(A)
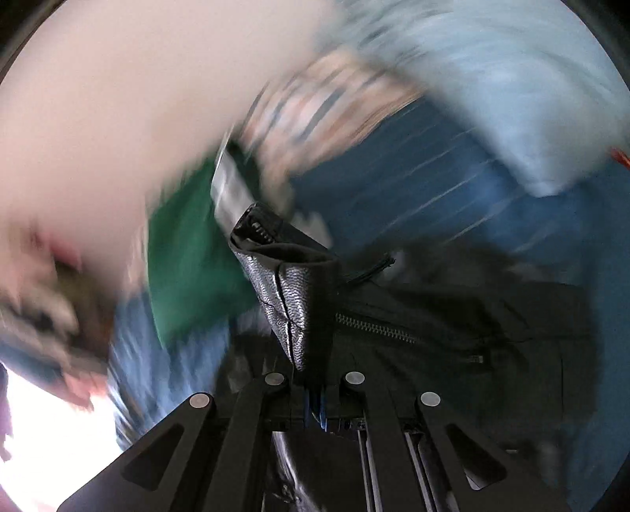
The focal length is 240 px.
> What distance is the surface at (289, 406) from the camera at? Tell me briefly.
That's 0.068 m.
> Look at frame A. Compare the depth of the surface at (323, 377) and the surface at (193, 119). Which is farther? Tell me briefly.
The surface at (193, 119) sits farther back.
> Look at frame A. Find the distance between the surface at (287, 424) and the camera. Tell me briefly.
The camera is 0.064 m from the surface at (287, 424).
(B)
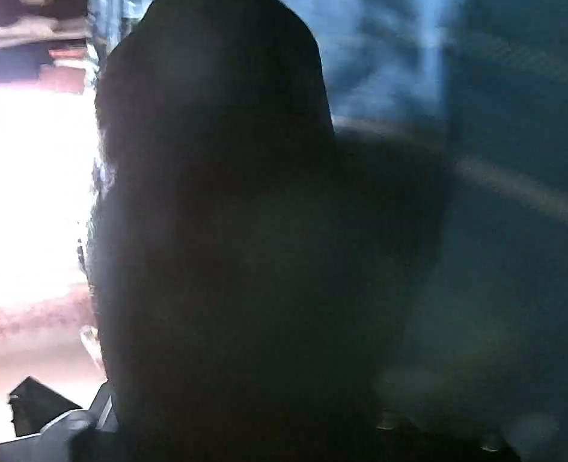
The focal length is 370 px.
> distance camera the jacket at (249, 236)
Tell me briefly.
Depth: 0.080 m.
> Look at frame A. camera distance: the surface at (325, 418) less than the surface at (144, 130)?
yes
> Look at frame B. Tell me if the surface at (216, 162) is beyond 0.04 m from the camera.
yes
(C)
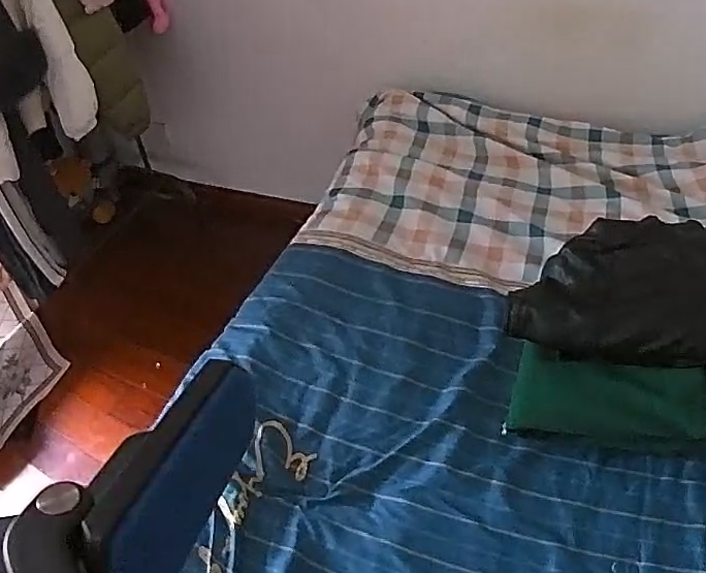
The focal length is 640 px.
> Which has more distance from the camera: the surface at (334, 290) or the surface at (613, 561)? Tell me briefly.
That's the surface at (334, 290).
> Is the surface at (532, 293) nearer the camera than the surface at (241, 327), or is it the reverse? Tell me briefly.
The surface at (532, 293) is closest.
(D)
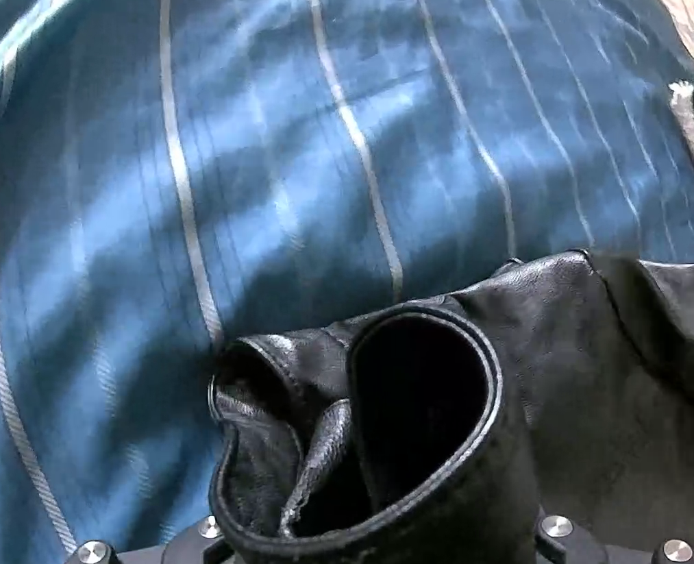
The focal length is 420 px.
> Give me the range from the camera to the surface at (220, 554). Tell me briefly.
The camera is 0.073 m from the surface at (220, 554).
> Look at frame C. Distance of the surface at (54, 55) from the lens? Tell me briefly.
1.149 m from the camera.
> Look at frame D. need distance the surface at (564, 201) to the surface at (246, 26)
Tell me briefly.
Somewhere around 0.221 m.
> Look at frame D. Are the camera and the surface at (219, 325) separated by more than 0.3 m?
no
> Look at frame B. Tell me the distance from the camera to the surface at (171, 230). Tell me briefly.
Close to 0.078 m.
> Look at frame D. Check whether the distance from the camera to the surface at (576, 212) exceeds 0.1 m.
yes
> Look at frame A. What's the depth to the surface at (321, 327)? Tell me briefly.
Close to 0.065 m.
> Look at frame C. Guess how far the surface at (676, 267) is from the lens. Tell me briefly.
The surface at (676, 267) sits about 0.701 m away.
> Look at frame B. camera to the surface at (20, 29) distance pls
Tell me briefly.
Roughly 1.253 m.
